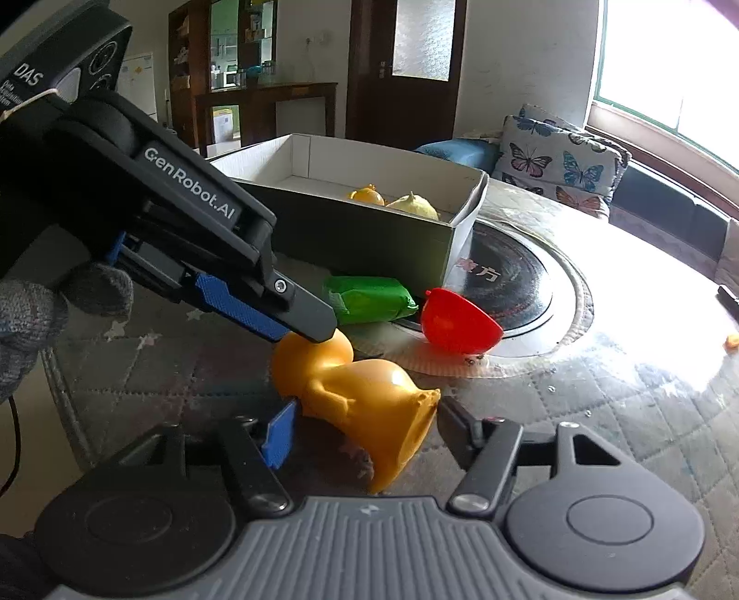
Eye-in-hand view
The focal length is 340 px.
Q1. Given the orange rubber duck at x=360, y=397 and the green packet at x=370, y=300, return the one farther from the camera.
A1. The green packet

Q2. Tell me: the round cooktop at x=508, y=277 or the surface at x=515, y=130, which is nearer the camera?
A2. The round cooktop at x=508, y=277

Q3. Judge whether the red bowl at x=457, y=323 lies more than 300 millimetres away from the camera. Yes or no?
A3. No

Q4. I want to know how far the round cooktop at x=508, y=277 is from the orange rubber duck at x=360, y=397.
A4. 25.5 centimetres

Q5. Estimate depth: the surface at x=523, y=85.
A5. 144.9 centimetres

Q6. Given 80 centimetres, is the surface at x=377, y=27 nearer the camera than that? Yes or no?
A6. No

